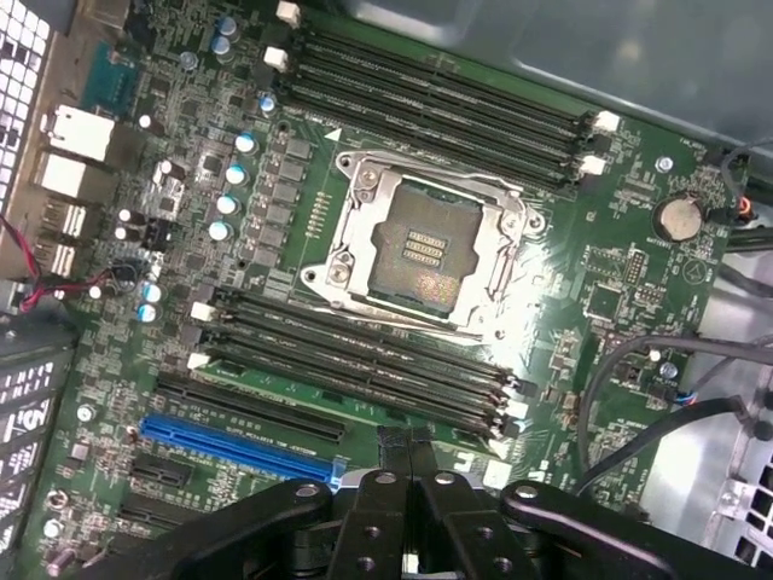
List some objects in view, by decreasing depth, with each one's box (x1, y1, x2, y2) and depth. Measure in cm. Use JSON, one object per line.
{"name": "black RAM slot", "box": [117, 493, 203, 530], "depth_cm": 22.7}
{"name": "black PCIe slot", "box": [207, 346, 490, 436], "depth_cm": 22.5}
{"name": "green computer motherboard", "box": [14, 0, 731, 579], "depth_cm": 22.2}
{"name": "black RAM slot", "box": [129, 452, 193, 489], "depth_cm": 22.0}
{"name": "black PCIe slot", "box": [216, 289, 505, 383], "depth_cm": 22.0}
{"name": "blue PCIe slot", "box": [140, 414, 343, 485], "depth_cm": 21.8}
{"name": "black PCIe slot", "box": [156, 375, 347, 443], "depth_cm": 21.7}
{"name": "black cable", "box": [575, 396, 749, 495], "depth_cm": 21.6}
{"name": "cylindrical capacitor", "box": [136, 303, 158, 323], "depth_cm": 21.6}
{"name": "cylindrical capacitor", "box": [216, 195, 240, 215], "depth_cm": 21.6}
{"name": "cylindrical capacitor", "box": [141, 282, 163, 303], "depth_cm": 21.6}
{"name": "cylindrical capacitor", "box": [209, 221, 233, 242], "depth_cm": 21.6}
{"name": "cylindrical capacitor", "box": [226, 164, 249, 186], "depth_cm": 21.5}
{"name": "cylindrical capacitor", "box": [234, 132, 258, 155], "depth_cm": 21.5}
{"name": "cylindrical capacitor", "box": [210, 35, 234, 64], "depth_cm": 21.1}
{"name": "cylindrical capacitor", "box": [114, 226, 143, 242], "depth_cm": 21.0}
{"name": "cylindrical capacitor", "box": [118, 209, 147, 226], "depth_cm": 21.0}
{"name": "cylindrical capacitor", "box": [159, 160, 186, 181], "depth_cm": 21.0}
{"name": "cylindrical capacitor", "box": [138, 115, 165, 137], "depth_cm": 20.9}
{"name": "black cable", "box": [577, 335, 773, 472], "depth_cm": 18.3}

